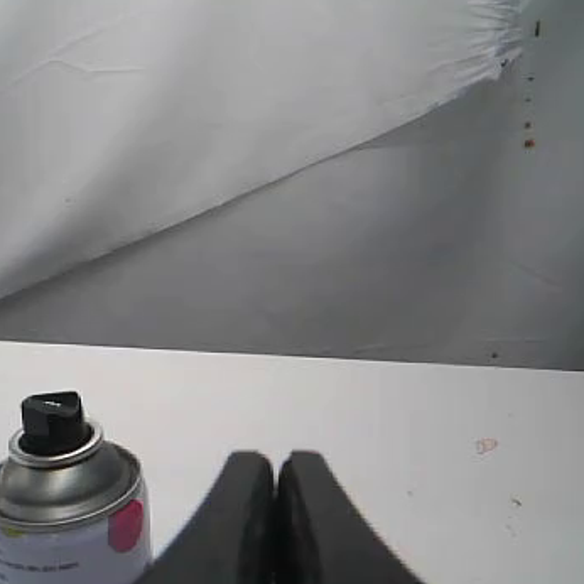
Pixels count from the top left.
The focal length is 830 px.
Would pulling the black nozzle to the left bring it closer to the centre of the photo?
No
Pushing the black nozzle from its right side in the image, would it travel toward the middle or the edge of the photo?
The edge
